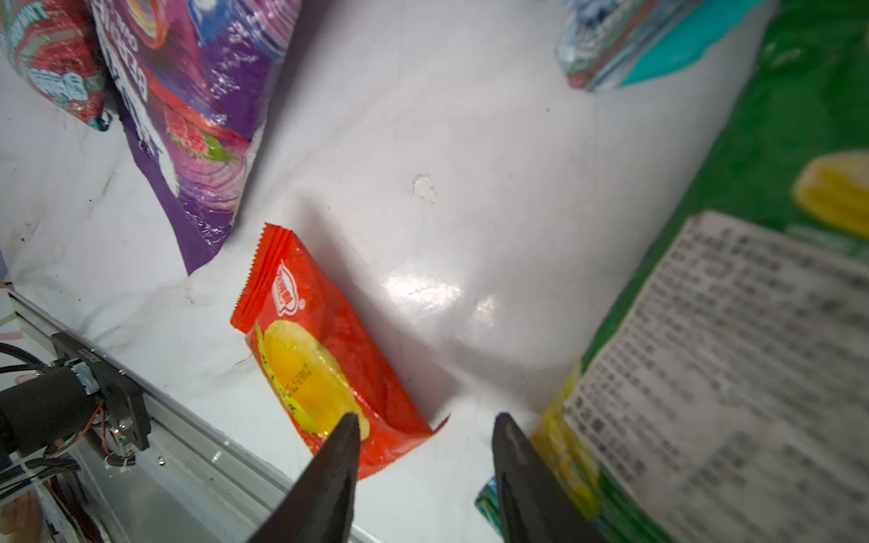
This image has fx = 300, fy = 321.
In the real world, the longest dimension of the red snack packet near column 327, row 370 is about 9.1 centimetres.
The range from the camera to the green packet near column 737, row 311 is 5.7 centimetres.
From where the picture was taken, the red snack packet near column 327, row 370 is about 11.2 centimetres away.
